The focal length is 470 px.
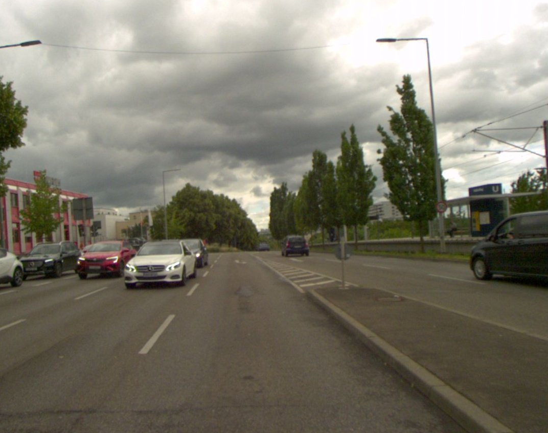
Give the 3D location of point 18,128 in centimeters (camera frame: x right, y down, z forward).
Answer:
(-981, -335, 1709)

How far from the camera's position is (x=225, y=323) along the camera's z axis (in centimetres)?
865

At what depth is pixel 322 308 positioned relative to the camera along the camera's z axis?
30.8ft

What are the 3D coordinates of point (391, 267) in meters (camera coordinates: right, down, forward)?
(4.99, 2.22, 20.57)

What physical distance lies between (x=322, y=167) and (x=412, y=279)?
112 feet

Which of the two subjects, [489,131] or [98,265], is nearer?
[98,265]

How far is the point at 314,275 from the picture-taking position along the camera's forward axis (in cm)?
1773

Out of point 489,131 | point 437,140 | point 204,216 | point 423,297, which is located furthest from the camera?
point 204,216

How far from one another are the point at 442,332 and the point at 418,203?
67.0 feet

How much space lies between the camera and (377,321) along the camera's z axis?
790cm

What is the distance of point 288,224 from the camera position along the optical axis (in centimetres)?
7011

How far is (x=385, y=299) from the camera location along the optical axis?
10.3m

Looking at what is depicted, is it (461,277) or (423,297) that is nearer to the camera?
(423,297)

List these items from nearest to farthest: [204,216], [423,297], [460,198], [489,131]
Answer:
[423,297]
[489,131]
[460,198]
[204,216]

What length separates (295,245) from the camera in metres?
33.2

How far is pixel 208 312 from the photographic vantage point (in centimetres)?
992

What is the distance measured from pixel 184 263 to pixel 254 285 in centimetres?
238

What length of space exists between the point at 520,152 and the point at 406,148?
20.4 ft

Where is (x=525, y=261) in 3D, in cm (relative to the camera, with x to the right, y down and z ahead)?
(609, 114, 1200)

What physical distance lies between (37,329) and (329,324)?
5472 millimetres

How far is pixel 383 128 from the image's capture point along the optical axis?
29.2 m

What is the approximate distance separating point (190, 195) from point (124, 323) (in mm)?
68529

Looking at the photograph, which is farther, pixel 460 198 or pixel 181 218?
pixel 181 218
